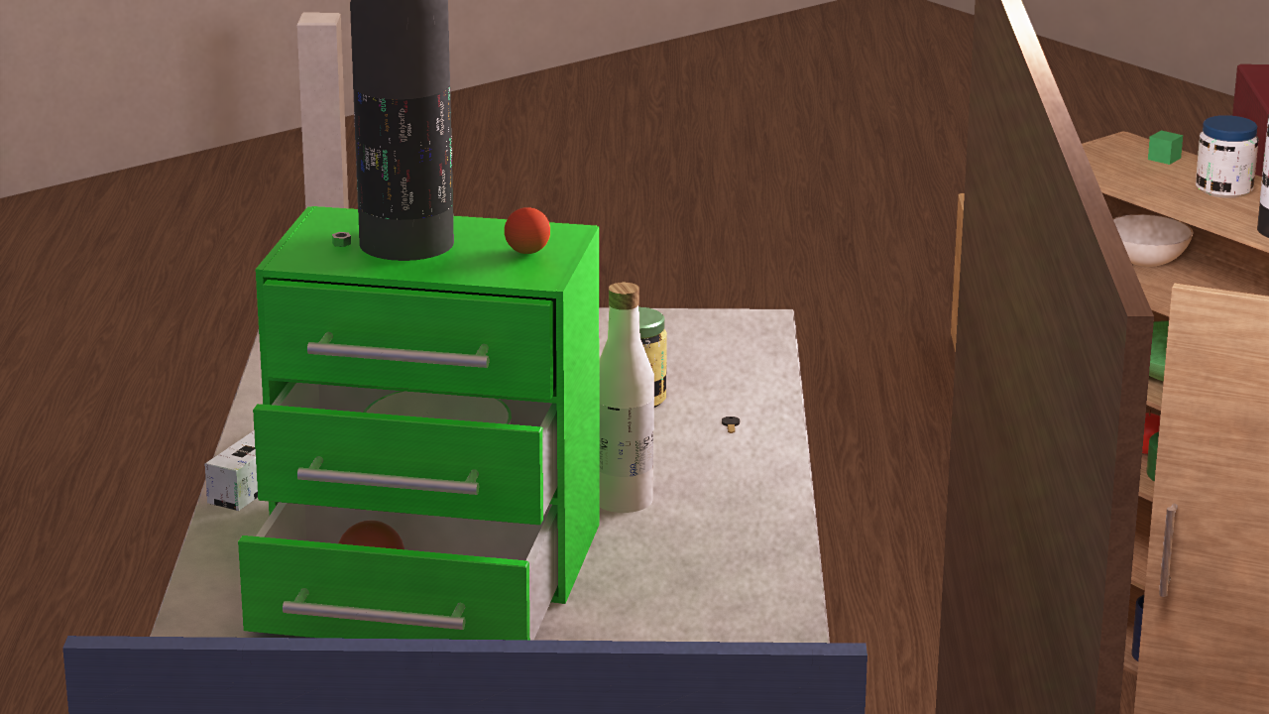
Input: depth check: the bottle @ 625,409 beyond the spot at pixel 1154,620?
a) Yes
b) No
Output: b)
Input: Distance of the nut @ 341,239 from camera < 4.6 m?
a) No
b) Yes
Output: b)
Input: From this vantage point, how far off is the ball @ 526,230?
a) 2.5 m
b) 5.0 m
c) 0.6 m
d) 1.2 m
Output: a)
